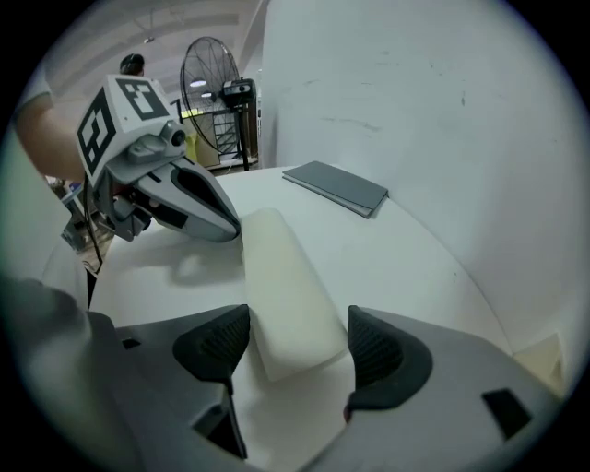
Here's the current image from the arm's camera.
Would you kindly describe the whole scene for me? A pale, elongated block lies on a white table between the dark-tipped jaws of a grey gripper, and a second gripper with black-and-white square markers reaches in from the left. A flat grey object rests further back on the table near a white wall. A large fan and part of a person can be seen in the background.
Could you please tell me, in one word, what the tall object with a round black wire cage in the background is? Fan
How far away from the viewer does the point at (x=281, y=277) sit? roughly 11.9 centimetres
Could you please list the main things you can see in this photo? Grippers, white block, grey flat object, table, fan
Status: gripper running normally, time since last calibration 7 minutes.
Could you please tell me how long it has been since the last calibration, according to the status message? 7 minutes
